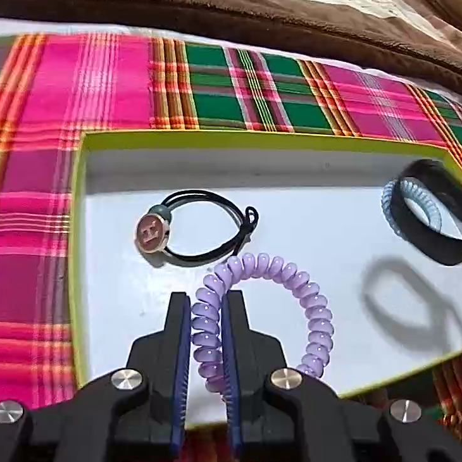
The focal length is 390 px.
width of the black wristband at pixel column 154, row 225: 0.055 meters
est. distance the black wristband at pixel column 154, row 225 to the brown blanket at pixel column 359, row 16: 0.689 meters
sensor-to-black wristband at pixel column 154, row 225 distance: 0.194 meters
